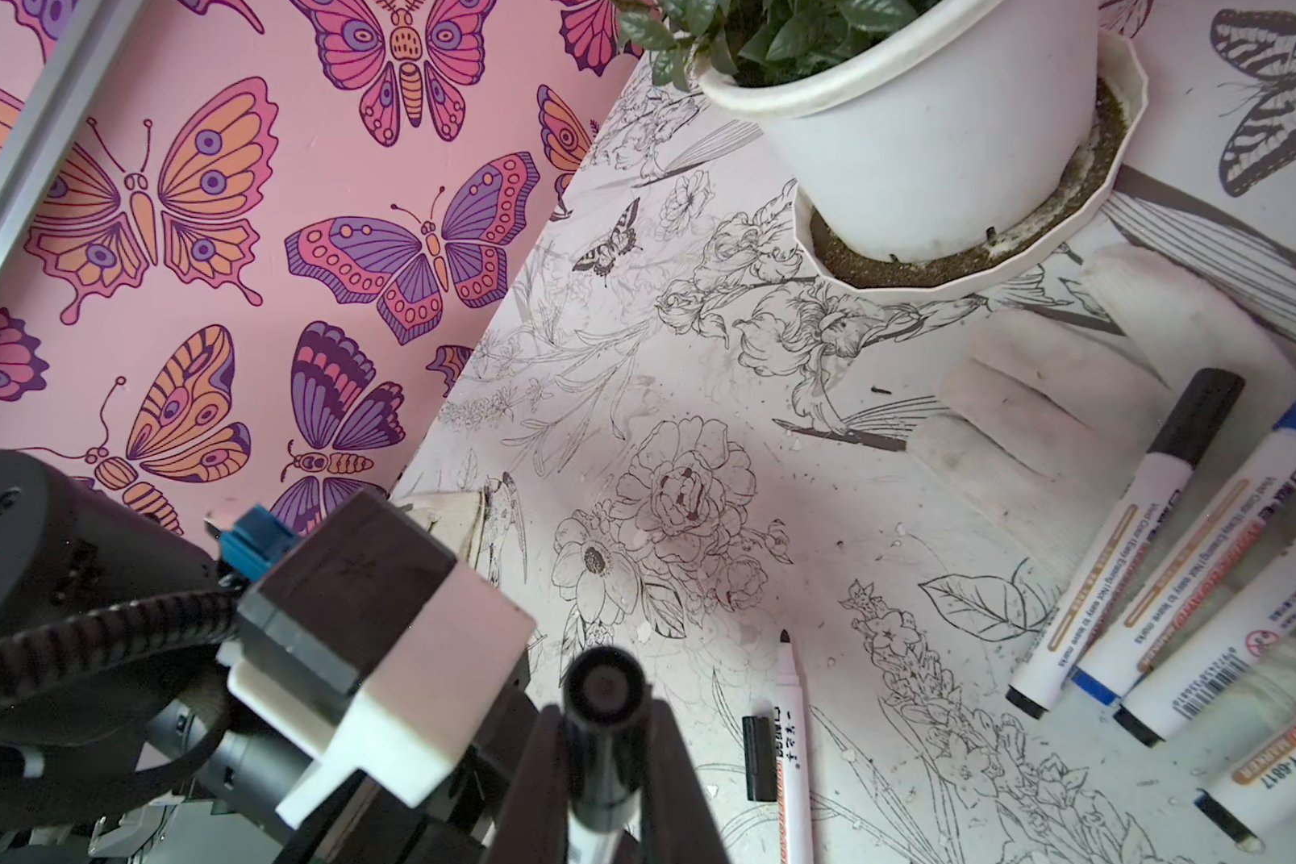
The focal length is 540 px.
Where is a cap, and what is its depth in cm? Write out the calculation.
Pixel: (1208, 398)
Endpoints: (1173, 456), (1225, 370)
Span in pixels = sqrt((1225 - 1173)**2 + (456 - 370)**2) = 100 px
Real span ~ 3.5 cm
Depth = focal length * real span / span in pixels = 540 * 3.5 / 100 = 18.9 cm
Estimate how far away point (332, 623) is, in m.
0.09
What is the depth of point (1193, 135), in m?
0.24
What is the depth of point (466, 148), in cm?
62.1
